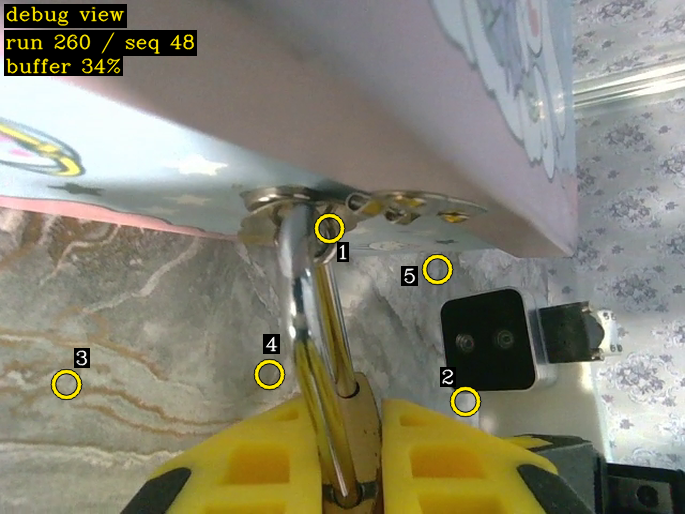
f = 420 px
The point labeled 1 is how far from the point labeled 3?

5.7 centimetres

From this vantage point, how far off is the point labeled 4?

12.2 centimetres

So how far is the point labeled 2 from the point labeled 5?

8.6 centimetres

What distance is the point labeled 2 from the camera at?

25.4 centimetres

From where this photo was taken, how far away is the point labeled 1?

6.8 centimetres

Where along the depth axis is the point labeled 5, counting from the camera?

23.4 centimetres

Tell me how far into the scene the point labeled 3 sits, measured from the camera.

7.7 centimetres

